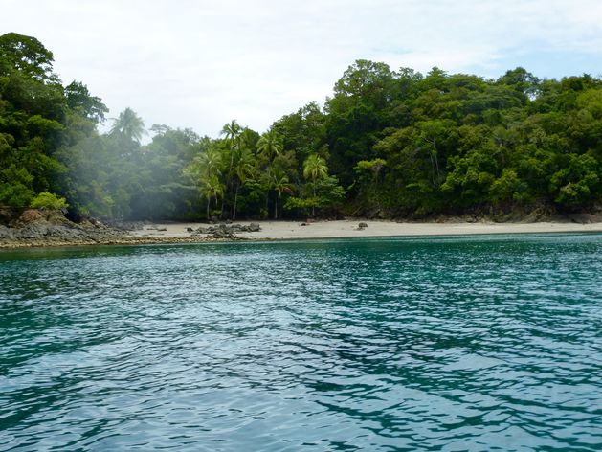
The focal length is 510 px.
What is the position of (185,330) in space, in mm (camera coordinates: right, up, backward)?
(-3799, -3439, -16581)

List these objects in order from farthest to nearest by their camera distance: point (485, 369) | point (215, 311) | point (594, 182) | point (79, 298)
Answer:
1. point (594, 182)
2. point (79, 298)
3. point (215, 311)
4. point (485, 369)

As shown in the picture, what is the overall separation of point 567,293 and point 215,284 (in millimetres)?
17055

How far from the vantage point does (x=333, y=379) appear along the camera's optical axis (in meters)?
11.2

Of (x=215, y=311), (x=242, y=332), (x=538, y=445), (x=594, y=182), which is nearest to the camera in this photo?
(x=538, y=445)

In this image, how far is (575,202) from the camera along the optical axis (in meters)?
71.5

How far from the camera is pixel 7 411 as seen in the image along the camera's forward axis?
31.8ft

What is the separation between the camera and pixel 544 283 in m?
24.2

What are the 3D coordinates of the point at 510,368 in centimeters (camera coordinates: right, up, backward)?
(481, -326, -1159)

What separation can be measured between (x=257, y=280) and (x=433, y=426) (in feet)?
67.9

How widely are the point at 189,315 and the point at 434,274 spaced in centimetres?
1547

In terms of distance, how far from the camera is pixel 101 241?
62.3 m

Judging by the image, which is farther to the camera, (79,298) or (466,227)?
(466,227)

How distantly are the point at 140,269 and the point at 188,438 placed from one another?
93.9 ft

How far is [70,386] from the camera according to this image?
36.5 ft

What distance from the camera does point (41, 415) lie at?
9.44 m

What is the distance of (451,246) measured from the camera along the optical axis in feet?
159

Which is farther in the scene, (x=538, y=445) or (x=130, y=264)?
(x=130, y=264)

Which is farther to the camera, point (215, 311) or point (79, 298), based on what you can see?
point (79, 298)

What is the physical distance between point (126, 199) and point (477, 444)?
76.3 m

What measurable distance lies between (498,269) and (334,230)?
47.9 m

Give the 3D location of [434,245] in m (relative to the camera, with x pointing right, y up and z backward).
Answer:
(13.27, -1.95, -50.05)

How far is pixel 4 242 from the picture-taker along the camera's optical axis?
57750mm
